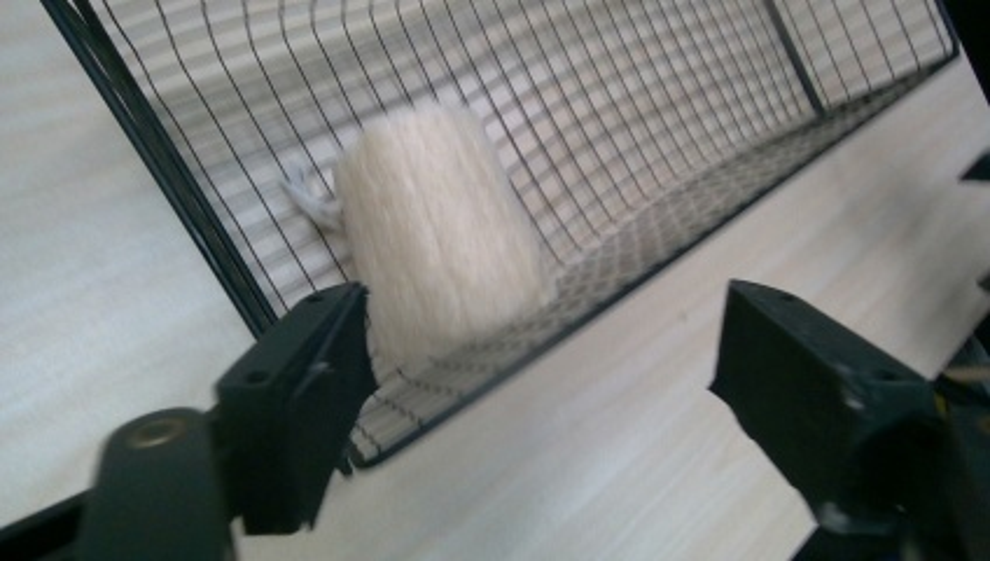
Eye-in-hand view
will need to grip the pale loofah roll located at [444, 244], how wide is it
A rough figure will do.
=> 6 centimetres.
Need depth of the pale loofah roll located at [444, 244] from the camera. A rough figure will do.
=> 15 centimetres.
